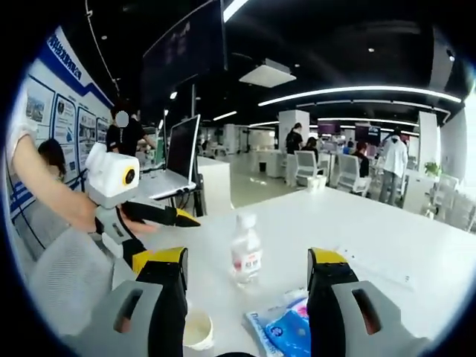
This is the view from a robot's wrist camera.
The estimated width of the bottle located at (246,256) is 0.055 m.
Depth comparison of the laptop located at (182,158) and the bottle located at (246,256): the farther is the laptop.
